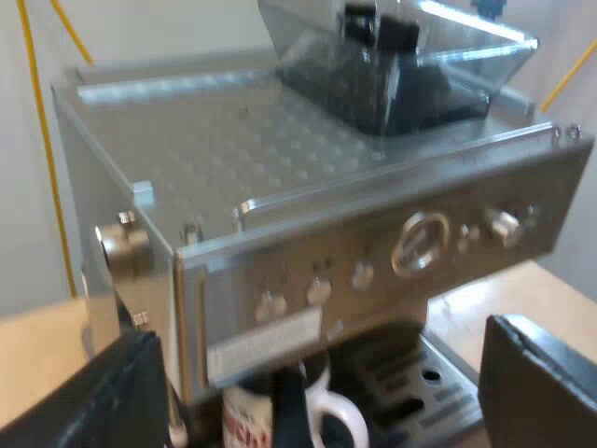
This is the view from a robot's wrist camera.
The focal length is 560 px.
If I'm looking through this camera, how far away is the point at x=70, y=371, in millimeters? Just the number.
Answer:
592
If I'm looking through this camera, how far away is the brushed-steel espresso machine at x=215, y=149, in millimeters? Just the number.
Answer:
333
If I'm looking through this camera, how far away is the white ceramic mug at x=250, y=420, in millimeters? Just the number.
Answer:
409
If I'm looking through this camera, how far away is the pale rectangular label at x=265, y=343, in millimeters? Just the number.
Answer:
304
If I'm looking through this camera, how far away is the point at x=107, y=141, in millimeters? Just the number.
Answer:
330
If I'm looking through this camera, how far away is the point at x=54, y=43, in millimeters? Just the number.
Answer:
855
